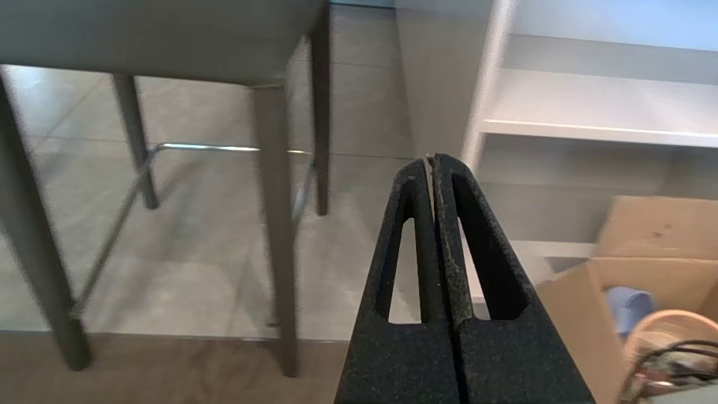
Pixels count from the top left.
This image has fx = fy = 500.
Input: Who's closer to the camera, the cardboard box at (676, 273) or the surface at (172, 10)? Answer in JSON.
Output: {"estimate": "surface at (172, 10)"}
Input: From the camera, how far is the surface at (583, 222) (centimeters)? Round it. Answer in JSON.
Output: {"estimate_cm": 105}
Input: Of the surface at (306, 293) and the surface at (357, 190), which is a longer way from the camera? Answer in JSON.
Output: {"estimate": "surface at (357, 190)"}
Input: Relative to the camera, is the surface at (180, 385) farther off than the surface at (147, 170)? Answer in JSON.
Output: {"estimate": false}
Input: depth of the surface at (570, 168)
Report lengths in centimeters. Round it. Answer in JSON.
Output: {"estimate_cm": 114}
